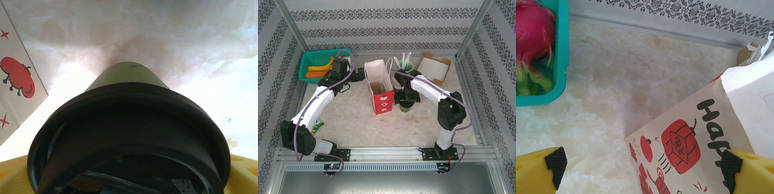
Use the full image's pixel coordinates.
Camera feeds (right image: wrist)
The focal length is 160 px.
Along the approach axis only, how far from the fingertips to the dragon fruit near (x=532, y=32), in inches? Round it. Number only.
9

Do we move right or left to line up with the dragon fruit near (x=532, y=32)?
left

